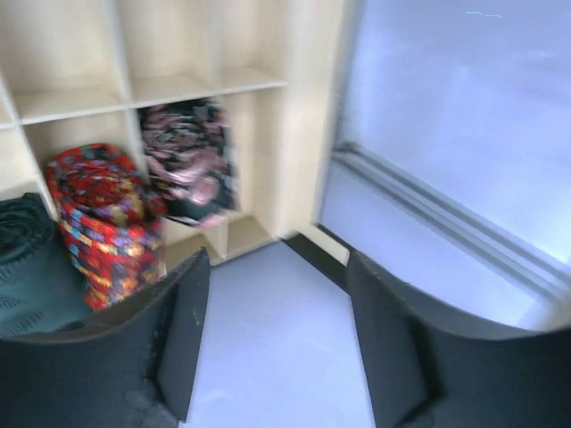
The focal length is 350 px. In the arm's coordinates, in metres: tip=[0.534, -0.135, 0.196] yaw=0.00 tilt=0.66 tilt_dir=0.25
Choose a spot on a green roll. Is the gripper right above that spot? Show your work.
Green roll: pixel (22, 268)
Spot straight below the gripper: (151, 133)
Error right in the image ≈ -0.099 m
Error up in the image ≈ -0.038 m
Image right, in the arm's axes = (cos(yaw), sin(yaw)) = (cos(0.00), sin(0.00)) = (1.000, 0.000)
Image up, in the arm's axes = (-sin(yaw), cos(yaw)) = (0.000, 1.000)
Move = error right × image right + error up × image up = -0.099 × (1.000, 0.000) + (-0.038) × (0.000, 1.000) = (-0.099, -0.038) m
Goal = tip + move = (0.534, -0.135) + (-0.099, -0.038) = (0.435, -0.173) m
Length of the move = √((-0.099)² + (-0.038)²) = 0.106 m
Lined up (within 0.02 m)? 0.106 ≥ 0.02, so no
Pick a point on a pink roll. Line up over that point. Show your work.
Pink roll: pixel (189, 160)
Spot straight below the gripper: (151, 133)
Error right in the image ≈ 0.014 m
Error up in the image ≈ -0.015 m
Image right, in the arm's axes = (cos(yaw), sin(yaw)) = (cos(0.00), sin(0.00)) = (1.000, 0.000)
Image up, in the arm's axes = (-sin(yaw), cos(yaw)) = (0.000, 1.000)
Move = error right × image right + error up × image up = 0.014 × (1.000, 0.000) + (-0.015) × (0.000, 1.000) = (0.014, -0.015) m
Goal = tip + move = (0.534, -0.135) + (0.014, -0.015) = (0.548, -0.150) m
Length of the move = √(0.014² + (-0.015)²) = 0.021 m
Lined up before moving (within 0.02 m)? 0.021 ≥ 0.02, so no
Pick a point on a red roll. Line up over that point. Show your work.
Red roll: pixel (108, 224)
Spot straight below the gripper: (151, 133)
Error right in the image ≈ -0.050 m
Error up in the image ≈ -0.024 m
Image right, in the arm's axes = (cos(yaw), sin(yaw)) = (cos(0.00), sin(0.00)) = (1.000, 0.000)
Image up, in the arm's axes = (-sin(yaw), cos(yaw)) = (0.000, 1.000)
Move = error right × image right + error up × image up = -0.050 × (1.000, 0.000) + (-0.024) × (0.000, 1.000) = (-0.050, -0.024) m
Goal = tip + move = (0.534, -0.135) + (-0.050, -0.024) = (0.484, -0.159) m
Length of the move = √((-0.050)² + (-0.024)²) = 0.055 m
Lined up before moving (within 0.02 m)? 0.055 ≥ 0.02, so no
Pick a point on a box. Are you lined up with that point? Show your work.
Box: pixel (303, 117)
Spot straight below the gripper: (151, 133)
Error right in the image ≈ 0.122 m
Error up in the image ≈ -0.018 m (measured parallel to the ground, though from here the point appears above the landing spot)
Image right, in the arm's axes = (cos(yaw), sin(yaw)) = (cos(0.00), sin(0.00)) = (1.000, 0.000)
Image up, in the arm's axes = (-sin(yaw), cos(yaw)) = (0.000, 1.000)
Move = error right × image right + error up × image up = 0.122 × (1.000, 0.000) + (-0.018) × (0.000, 1.000) = (0.122, -0.018) m
Goal = tip + move = (0.534, -0.135) + (0.122, -0.018) = (0.656, -0.153) m
Length of the move = √(0.122² + (-0.018)²) = 0.123 m
Lined up (within 0.02 m)? 0.123 ≥ 0.02, so no
